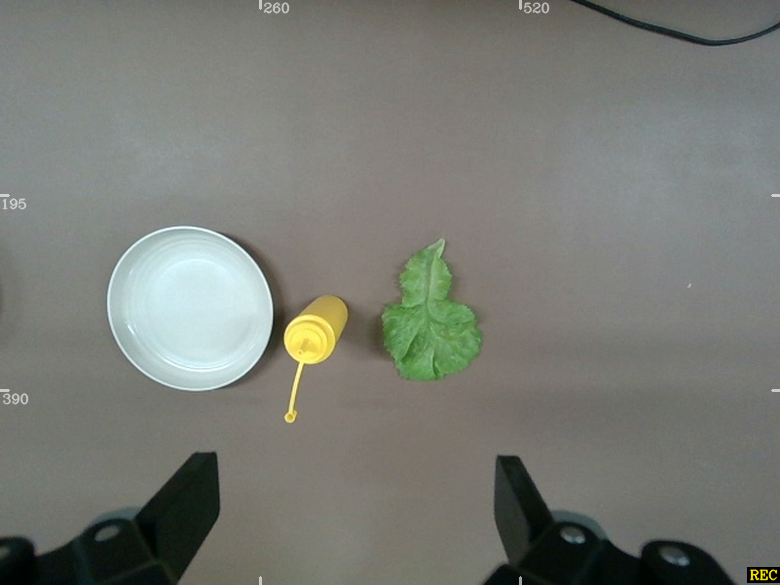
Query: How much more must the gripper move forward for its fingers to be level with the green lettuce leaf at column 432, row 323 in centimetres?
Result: 39.7
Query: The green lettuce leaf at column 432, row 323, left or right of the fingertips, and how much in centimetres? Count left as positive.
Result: -6.1
